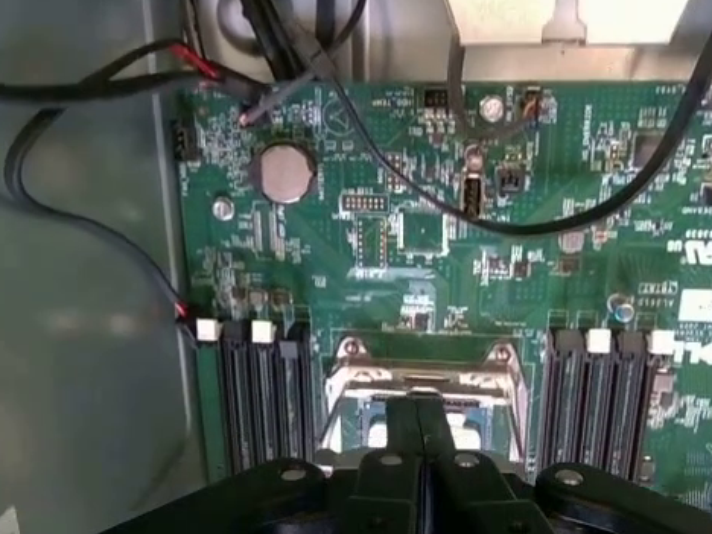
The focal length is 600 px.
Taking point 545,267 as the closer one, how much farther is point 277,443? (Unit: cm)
3.5 centimetres
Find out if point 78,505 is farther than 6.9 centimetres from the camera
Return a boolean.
true
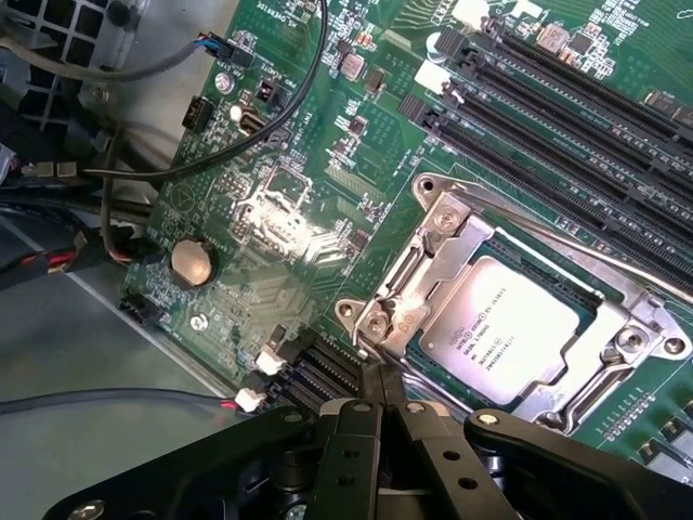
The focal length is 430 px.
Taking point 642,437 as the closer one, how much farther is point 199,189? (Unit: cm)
3.6 centimetres
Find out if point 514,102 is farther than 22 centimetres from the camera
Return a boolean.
false
